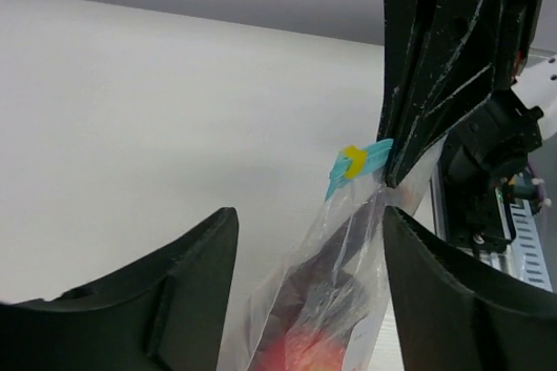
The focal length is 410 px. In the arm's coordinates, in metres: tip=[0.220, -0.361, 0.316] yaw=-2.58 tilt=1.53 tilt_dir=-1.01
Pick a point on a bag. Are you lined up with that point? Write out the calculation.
Bag: pixel (327, 302)
Where the gripper would land if lowered straight down: (297, 299)
Error right in the picture ~ 0.016 m
Error up in the picture ~ 0.002 m
Picture right, in the arm's axes = (cos(yaw), sin(yaw)) = (cos(-2.58), sin(-2.58)) = (-0.846, -0.533)
Picture up, in the arm's axes = (-sin(yaw), cos(yaw)) = (0.533, -0.846)
Move = error right * picture right + error up * picture up = 0.016 * (-0.846, -0.533) + 0.002 * (0.533, -0.846) = (-0.012, -0.010) m
Goal = tip + move = (0.220, -0.361) + (-0.012, -0.010) = (0.208, -0.371) m
Distance to move = sqrt((-0.012)**2 + (-0.010)**2) = 0.016 m
Lined up (within 0.02 m)? 0.016 < 0.02, so yes
